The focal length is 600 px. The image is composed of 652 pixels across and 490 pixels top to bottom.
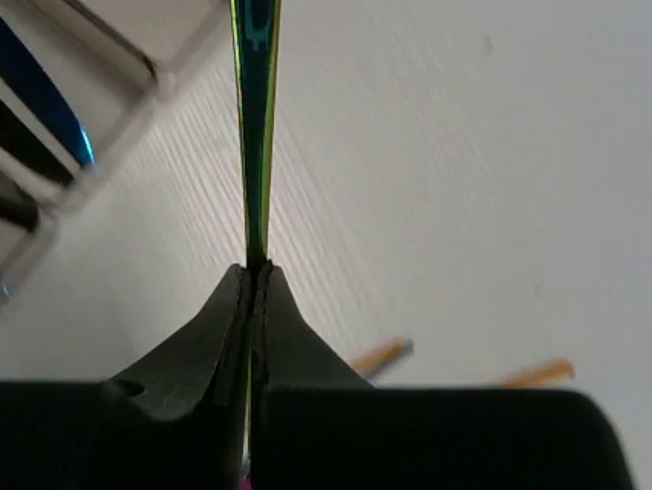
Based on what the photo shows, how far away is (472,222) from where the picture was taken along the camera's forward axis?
36.2 cm

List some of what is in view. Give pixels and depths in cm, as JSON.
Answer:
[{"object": "iridescent utensil", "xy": [254, 20], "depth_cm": 11.9}]

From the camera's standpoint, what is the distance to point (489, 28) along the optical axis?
36.9 cm

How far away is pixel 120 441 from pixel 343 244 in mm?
304

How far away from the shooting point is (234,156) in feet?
1.068

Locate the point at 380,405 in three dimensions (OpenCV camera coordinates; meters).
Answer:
(0.003, 0.009, 0.034)

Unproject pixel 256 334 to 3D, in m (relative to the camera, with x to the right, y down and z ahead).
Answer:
(-0.012, 0.015, 0.099)

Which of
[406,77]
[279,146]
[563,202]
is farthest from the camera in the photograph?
[563,202]

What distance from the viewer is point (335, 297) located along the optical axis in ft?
1.111

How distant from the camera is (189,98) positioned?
12.58 inches

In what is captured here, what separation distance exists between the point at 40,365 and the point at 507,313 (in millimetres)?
262

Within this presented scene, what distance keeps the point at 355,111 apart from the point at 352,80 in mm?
18

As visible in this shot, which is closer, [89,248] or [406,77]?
[89,248]

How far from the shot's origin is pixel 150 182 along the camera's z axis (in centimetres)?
31.3

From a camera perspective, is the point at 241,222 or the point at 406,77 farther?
the point at 406,77

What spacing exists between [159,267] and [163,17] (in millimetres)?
136

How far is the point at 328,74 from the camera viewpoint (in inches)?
13.42

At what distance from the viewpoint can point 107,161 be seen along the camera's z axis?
306 mm
